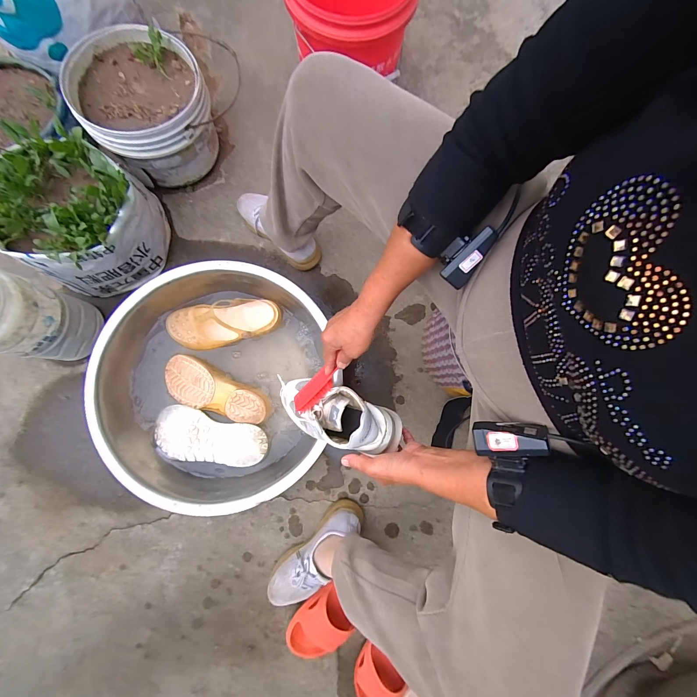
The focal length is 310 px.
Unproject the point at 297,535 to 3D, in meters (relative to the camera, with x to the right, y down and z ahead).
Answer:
(-0.111, 0.412, 0.685)

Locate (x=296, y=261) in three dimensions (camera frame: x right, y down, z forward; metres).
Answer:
(-0.122, -0.206, 0.737)

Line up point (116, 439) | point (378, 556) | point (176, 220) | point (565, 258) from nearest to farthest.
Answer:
point (565, 258) → point (378, 556) → point (116, 439) → point (176, 220)

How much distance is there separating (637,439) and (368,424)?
30.1cm

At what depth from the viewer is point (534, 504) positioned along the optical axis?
298 mm

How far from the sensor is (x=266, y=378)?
67.3 cm

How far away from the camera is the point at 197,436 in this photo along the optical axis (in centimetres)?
62.9

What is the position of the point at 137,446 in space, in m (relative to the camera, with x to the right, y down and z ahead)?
(-0.418, 0.194, 0.618)

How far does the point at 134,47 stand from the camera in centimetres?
64.2

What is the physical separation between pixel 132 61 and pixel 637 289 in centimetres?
95.3

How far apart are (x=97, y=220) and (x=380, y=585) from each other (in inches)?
31.19

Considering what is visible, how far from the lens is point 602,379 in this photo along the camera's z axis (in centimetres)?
20.3

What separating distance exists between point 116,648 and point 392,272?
931 mm

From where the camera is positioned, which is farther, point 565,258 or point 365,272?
point 365,272

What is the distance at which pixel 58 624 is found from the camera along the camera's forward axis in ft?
2.109

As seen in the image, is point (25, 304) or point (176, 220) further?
point (176, 220)

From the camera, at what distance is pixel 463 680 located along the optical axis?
31.6cm

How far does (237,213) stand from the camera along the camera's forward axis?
0.784 m

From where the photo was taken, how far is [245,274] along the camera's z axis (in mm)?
627

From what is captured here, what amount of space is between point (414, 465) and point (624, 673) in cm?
79.5

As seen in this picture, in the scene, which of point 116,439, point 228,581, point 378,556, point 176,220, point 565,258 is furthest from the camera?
point 176,220

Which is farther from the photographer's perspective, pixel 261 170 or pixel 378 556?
pixel 261 170

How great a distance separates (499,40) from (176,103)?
0.916 m
